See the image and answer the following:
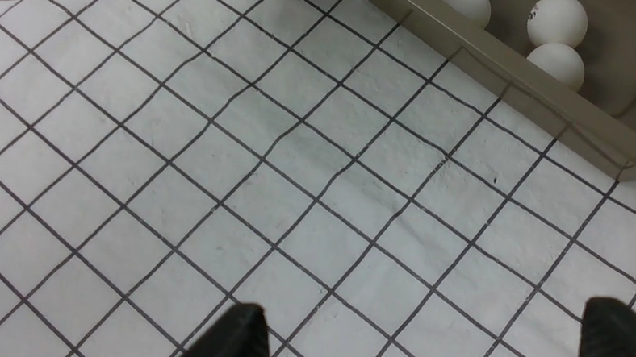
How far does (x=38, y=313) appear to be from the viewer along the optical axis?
1.522 feet

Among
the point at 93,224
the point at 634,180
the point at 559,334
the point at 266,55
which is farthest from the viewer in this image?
the point at 266,55

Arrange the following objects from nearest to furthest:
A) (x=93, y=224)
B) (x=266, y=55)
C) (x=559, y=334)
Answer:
1. (x=559, y=334)
2. (x=93, y=224)
3. (x=266, y=55)

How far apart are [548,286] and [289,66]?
23.3 centimetres

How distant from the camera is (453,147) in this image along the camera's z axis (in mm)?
477

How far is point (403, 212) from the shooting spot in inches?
18.17

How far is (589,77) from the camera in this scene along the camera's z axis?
0.487 m

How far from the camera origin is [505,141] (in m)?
0.474

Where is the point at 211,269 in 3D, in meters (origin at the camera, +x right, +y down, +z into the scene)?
(-0.065, 0.056, 0.461)

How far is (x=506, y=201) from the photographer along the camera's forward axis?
455 mm

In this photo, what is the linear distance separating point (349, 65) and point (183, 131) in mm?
122

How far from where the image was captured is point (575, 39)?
0.487 metres

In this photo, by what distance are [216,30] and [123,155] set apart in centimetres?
11.4

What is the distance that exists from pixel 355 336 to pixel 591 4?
0.963ft

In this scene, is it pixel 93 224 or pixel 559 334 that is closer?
pixel 559 334

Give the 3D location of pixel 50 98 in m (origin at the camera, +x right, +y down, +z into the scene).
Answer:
(-0.184, -0.056, 0.532)

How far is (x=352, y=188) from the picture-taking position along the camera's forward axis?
1.552 ft

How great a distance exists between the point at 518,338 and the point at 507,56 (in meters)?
0.163

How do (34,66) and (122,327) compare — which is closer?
(122,327)

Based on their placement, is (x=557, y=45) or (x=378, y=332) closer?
(x=378, y=332)

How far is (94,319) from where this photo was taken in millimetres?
457

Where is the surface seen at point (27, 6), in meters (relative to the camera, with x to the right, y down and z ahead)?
(-0.214, -0.129, 0.572)

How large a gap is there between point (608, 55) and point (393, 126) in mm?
161
